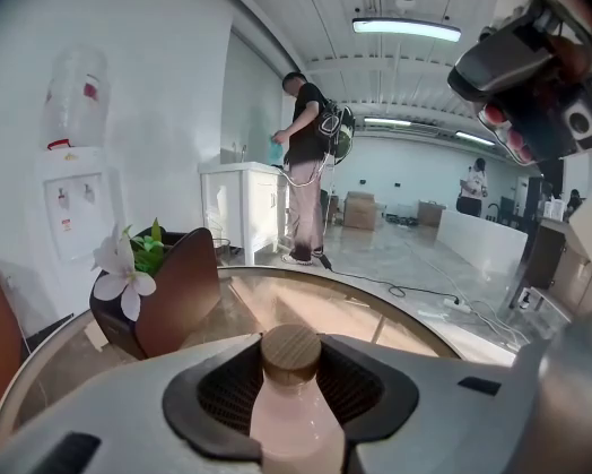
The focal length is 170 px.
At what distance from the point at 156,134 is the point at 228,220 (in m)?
0.779

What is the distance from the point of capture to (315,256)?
1649 millimetres

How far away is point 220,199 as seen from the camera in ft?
3.963

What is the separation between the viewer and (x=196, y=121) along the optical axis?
1.059 metres

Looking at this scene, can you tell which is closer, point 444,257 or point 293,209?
point 293,209

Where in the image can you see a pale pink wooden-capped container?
(292,401)

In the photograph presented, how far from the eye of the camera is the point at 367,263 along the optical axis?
5.184ft

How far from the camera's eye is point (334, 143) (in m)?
1.088

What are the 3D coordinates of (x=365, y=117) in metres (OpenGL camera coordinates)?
(1.822, 3.143, -3.841)

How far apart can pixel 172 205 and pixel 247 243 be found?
0.612 meters

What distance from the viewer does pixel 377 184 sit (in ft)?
15.575

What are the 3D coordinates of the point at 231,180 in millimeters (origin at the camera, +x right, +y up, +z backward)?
(-453, 404, -1131)

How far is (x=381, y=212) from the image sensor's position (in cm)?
482.1

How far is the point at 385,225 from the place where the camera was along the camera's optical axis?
3673mm

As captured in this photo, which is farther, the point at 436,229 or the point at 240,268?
the point at 436,229

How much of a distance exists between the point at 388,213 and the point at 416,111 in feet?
9.385

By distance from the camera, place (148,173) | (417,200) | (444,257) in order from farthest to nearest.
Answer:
(417,200)
(444,257)
(148,173)

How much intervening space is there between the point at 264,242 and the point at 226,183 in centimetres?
54.8
